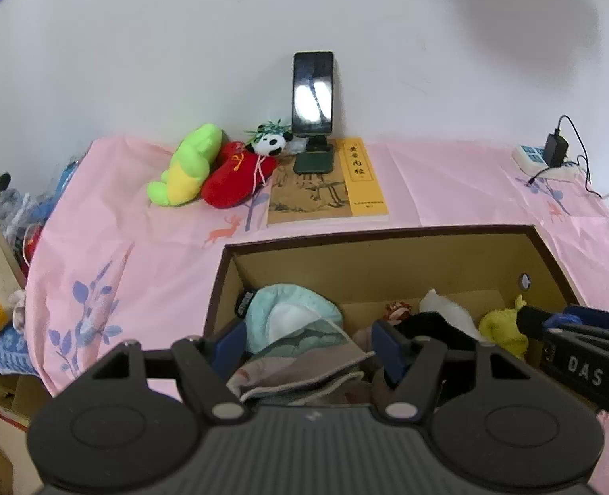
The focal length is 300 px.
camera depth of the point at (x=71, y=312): 0.339 m
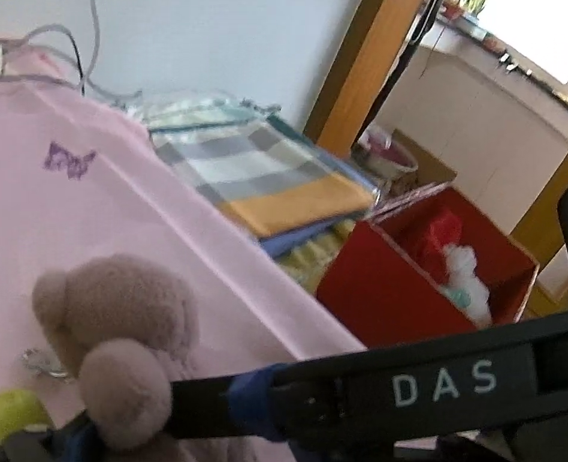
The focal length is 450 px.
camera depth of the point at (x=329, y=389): 0.080 m
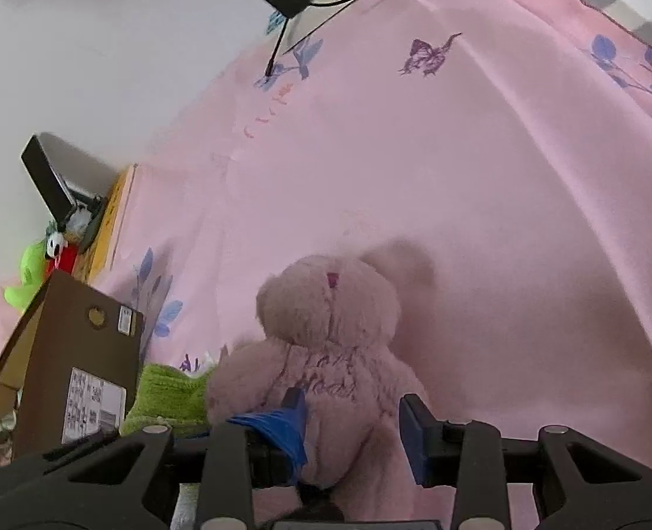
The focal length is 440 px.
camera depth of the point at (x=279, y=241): 0.311 m
